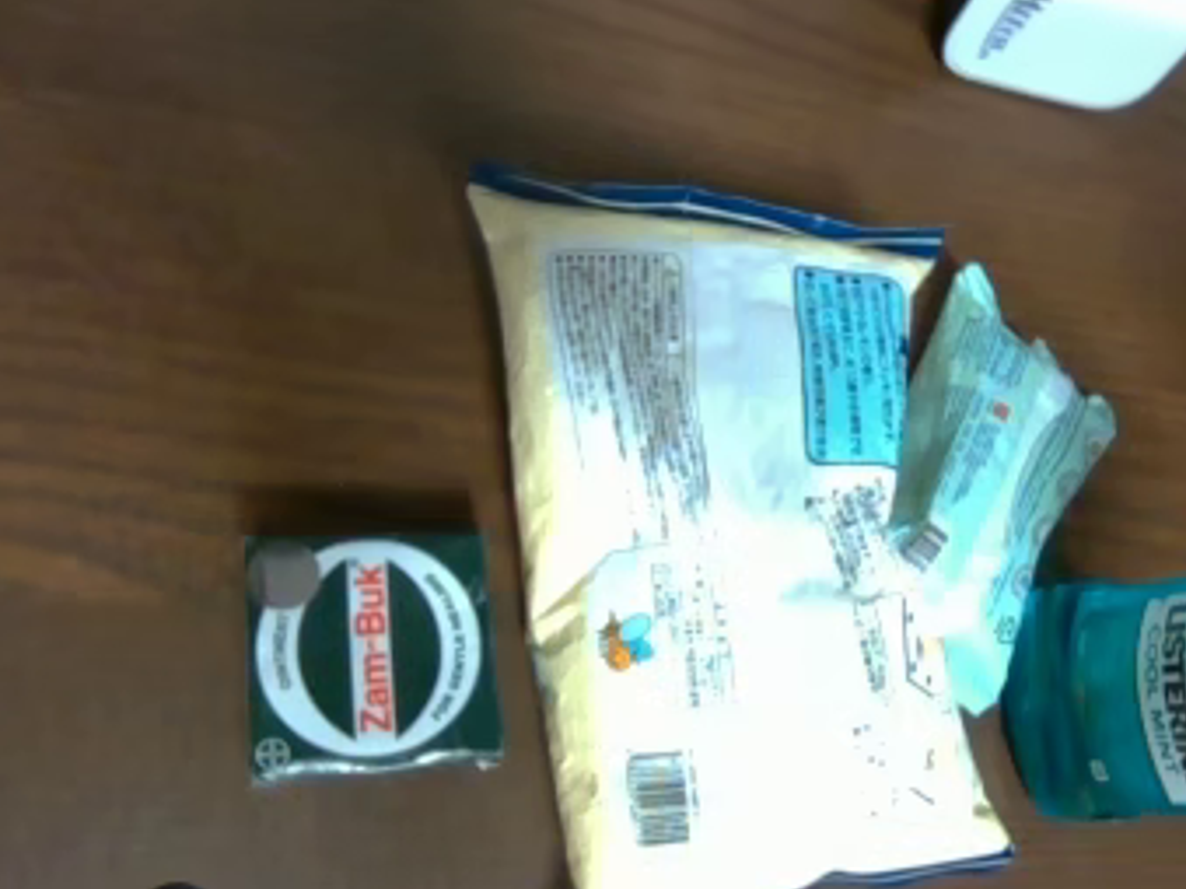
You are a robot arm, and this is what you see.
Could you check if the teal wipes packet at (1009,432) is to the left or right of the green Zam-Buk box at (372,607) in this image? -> right
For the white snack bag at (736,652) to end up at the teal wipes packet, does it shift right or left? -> right
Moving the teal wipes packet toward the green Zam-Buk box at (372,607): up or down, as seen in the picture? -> down
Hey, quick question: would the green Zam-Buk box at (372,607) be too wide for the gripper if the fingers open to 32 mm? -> yep
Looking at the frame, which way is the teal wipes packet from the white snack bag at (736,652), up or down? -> up
